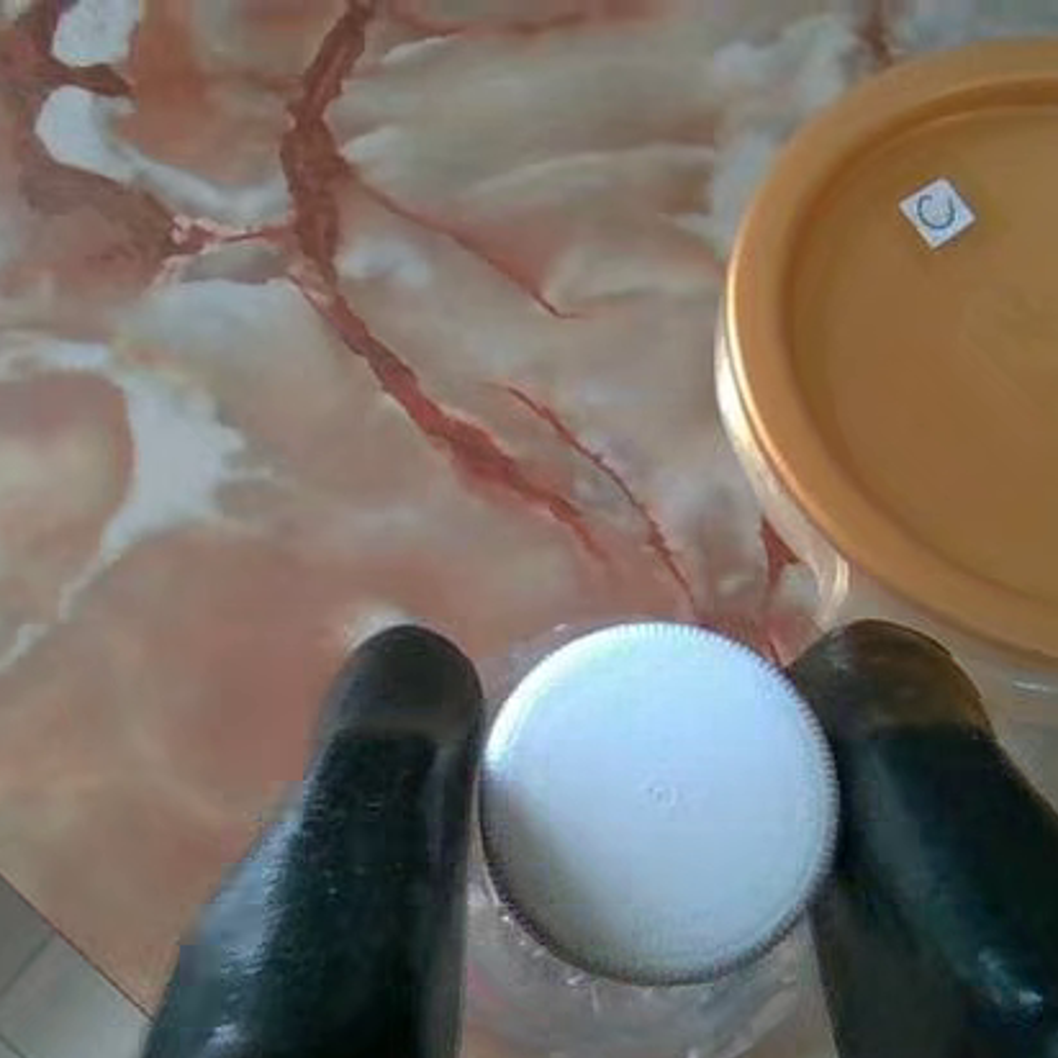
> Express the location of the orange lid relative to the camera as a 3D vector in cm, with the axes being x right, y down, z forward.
(9.6, -6.3, 20.1)
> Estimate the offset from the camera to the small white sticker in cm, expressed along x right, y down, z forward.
(7.5, -7.9, 20.4)
